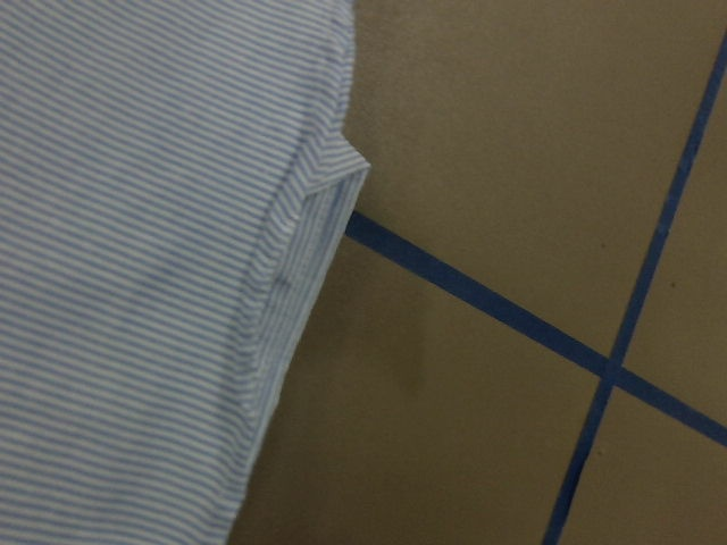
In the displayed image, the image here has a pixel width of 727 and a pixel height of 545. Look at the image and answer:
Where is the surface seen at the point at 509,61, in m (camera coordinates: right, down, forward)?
(0.061, -0.088, 0.220)

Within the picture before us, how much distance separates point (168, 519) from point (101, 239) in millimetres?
80

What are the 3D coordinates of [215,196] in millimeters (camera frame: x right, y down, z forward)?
(-43, -21, 151)

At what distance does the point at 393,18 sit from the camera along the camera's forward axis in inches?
7.72

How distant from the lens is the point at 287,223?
0.16 meters

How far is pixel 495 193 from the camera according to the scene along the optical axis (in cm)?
21.8

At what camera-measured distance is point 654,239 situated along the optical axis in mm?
260

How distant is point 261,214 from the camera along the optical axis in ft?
0.51

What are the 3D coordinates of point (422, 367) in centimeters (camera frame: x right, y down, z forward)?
(2.2, 3.8, 20.4)

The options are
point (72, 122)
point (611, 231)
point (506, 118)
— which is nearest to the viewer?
point (72, 122)

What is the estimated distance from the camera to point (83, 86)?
0.14 metres

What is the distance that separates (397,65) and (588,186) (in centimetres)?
10.8

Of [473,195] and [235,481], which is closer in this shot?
[235,481]

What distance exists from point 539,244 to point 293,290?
0.383 ft

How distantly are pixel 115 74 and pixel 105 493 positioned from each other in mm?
112

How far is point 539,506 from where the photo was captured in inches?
9.09

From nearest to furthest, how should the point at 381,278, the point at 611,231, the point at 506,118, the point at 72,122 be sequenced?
the point at 72,122, the point at 381,278, the point at 506,118, the point at 611,231

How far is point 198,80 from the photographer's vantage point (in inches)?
5.95

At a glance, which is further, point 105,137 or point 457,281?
point 457,281

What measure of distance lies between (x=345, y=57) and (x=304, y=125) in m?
0.03

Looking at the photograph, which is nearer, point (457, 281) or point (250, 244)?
point (250, 244)

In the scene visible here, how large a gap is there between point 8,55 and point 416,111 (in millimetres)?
130

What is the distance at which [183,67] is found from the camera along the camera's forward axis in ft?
0.49
